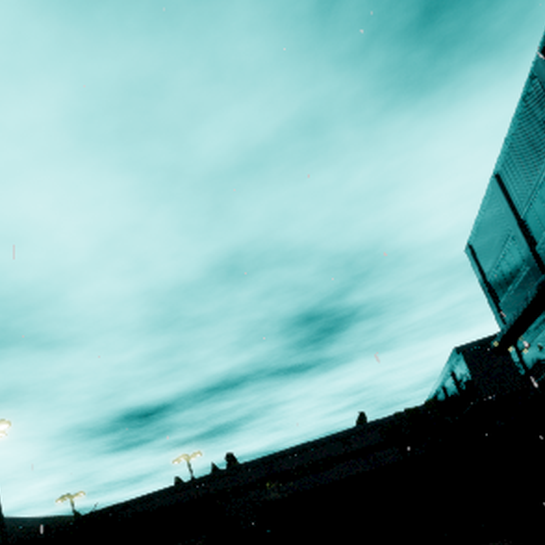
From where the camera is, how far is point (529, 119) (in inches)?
1027

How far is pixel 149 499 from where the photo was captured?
6666 cm

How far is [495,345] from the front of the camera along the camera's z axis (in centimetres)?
3494

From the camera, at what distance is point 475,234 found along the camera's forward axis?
36.7m

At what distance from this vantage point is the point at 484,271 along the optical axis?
37.1 m

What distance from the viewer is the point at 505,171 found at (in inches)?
1176

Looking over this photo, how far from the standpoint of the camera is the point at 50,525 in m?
59.5

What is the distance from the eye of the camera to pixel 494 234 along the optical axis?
33709 mm

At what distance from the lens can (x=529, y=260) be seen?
29522 mm
